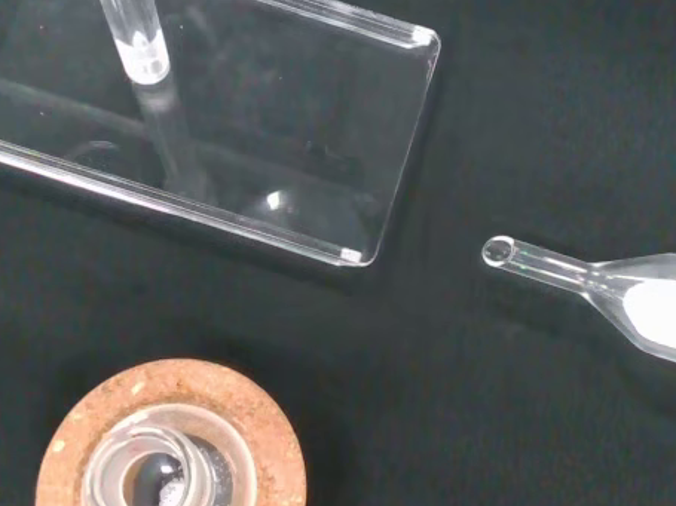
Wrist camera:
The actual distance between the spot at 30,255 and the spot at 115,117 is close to 6 cm.
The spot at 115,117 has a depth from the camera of 33 cm.
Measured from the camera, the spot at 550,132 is 34 cm away.
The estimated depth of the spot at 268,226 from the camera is 32 cm.
